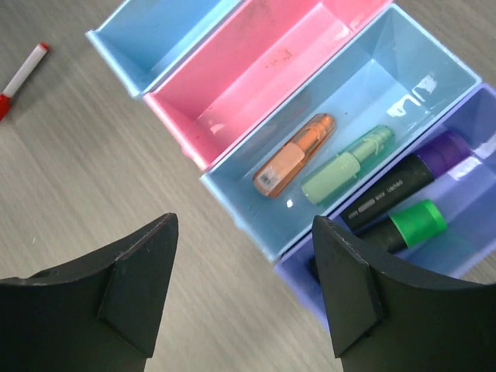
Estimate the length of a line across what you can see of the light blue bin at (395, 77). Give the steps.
True size: about 16.6 cm
Edges: (236, 222), (437, 42)
Size in pixels = sqrt((437 - 236)^2 + (222 - 42)^2) = 270 px
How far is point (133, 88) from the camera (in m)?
0.217
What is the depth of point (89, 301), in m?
0.070
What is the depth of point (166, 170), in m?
0.295
